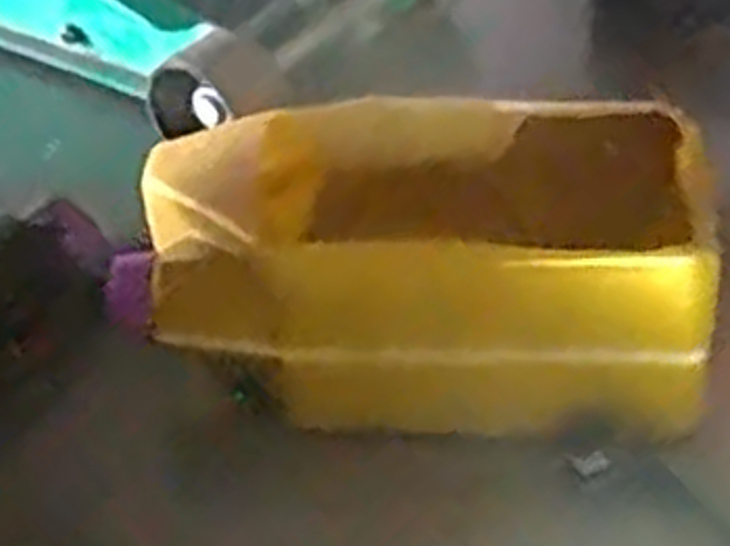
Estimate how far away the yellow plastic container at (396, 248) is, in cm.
69.4
